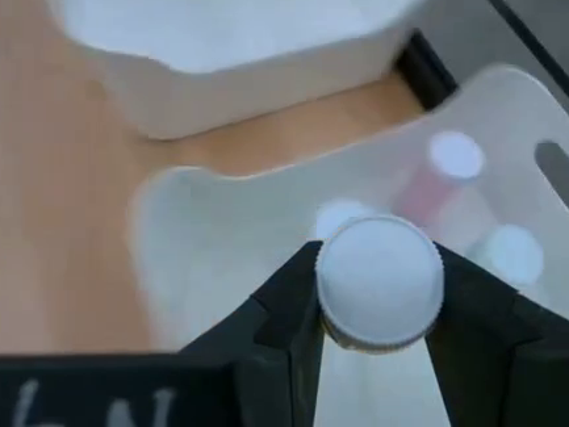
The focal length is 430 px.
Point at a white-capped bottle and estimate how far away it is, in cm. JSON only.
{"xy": [379, 281], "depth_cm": 8.1}
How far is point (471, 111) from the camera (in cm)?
22.8
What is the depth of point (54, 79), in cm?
25.0
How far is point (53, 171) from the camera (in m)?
0.225
